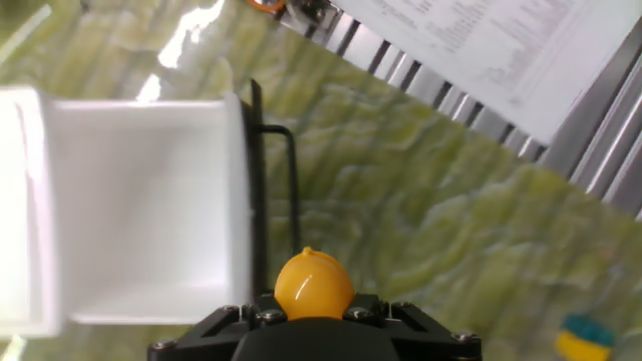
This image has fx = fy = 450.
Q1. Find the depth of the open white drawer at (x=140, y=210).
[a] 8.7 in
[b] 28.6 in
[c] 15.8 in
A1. [c] 15.8 in

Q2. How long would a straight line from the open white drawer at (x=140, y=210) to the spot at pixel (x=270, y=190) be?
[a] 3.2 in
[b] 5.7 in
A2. [b] 5.7 in

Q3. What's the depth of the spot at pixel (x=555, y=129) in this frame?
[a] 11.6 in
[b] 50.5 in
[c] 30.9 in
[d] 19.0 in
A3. [d] 19.0 in

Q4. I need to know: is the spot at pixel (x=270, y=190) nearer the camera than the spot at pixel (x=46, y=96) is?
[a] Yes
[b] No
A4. [b] No

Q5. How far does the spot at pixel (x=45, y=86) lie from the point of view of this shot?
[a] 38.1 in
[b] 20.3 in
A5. [b] 20.3 in

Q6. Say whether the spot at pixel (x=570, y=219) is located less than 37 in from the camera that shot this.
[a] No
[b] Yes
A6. [b] Yes

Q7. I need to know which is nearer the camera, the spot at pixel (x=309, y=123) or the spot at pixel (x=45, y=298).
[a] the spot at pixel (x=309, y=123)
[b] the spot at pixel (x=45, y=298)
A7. [b] the spot at pixel (x=45, y=298)

